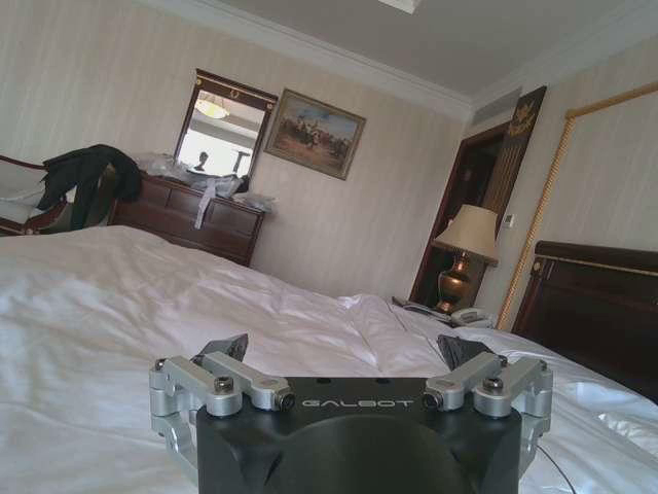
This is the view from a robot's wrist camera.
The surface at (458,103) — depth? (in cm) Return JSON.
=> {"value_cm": 390.8}
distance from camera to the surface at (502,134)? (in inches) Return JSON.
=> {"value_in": 125.1}
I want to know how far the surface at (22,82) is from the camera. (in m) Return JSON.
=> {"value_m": 3.474}
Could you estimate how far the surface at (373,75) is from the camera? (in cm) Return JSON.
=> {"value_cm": 380.1}
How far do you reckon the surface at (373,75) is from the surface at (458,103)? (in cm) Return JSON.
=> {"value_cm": 87.3}
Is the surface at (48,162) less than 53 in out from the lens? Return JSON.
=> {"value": false}
